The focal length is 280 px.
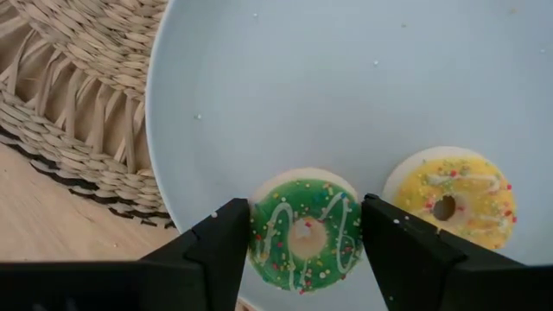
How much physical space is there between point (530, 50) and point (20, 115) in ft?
0.748

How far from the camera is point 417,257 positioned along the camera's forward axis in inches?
2.70

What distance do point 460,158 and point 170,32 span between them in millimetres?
119

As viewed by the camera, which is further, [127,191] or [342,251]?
[127,191]

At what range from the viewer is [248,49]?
0.115m

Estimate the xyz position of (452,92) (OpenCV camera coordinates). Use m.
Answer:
(0.070, -0.026, 0.112)

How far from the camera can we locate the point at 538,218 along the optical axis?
10.6cm

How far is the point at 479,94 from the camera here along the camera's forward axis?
4.35 inches

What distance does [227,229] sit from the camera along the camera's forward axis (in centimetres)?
7.4

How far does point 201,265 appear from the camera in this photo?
0.185ft

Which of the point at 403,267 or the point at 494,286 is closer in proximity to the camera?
the point at 494,286

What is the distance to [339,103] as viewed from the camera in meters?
0.118

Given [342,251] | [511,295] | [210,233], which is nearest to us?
[511,295]

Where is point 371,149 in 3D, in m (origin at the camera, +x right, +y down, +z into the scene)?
(0.039, -0.004, 0.118)

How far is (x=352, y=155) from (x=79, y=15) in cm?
14.2

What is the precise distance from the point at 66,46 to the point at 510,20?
0.624 ft

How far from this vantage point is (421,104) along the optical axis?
0.377 feet

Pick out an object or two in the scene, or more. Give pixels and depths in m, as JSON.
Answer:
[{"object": "yellow donut", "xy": [450, 206], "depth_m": 0.106}, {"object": "pale blue plate", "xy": [285, 78], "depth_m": 0.119}, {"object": "small green donut", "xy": [304, 229], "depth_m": 0.090}]
